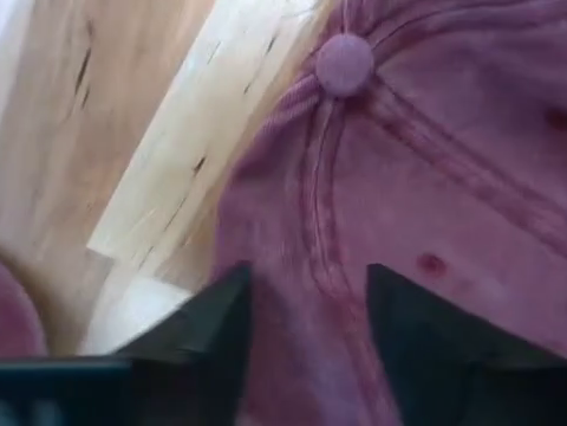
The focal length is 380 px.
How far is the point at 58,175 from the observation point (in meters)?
0.12

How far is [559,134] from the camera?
124 millimetres

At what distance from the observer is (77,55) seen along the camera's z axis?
0.374 ft

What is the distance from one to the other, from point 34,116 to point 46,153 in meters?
0.01

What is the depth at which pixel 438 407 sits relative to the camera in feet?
0.22

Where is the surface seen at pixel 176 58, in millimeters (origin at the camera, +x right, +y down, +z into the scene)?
(-34, -49, 120)

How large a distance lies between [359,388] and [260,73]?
0.11 meters

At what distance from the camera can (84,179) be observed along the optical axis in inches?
4.81

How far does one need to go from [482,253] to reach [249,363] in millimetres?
84

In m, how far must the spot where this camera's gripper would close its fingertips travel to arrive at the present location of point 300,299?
0.01

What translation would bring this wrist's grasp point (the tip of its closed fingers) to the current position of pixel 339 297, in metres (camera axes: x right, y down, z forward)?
(0.008, 0.007, 0.013)

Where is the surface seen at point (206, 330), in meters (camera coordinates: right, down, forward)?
(-0.013, 0.020, 0.066)

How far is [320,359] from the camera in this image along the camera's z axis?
123 millimetres

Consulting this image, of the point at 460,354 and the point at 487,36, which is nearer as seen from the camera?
the point at 460,354

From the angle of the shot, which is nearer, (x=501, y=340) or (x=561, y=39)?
(x=501, y=340)

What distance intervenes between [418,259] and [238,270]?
0.06 m

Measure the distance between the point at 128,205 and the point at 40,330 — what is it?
0.05 m

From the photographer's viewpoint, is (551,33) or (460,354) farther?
(551,33)

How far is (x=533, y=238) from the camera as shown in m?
0.13

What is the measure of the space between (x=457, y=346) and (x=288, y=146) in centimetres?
7.5

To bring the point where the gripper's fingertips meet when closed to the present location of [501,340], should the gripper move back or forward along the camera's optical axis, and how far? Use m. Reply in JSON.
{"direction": "back", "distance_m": 0.045}

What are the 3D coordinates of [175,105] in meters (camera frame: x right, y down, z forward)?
(-0.035, -0.035, 0.123)

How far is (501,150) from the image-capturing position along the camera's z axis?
4.90 inches

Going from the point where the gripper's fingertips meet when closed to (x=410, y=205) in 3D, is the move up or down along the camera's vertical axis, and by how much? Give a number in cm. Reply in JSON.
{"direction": "up", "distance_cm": 2.3}

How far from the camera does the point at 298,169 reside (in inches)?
4.74
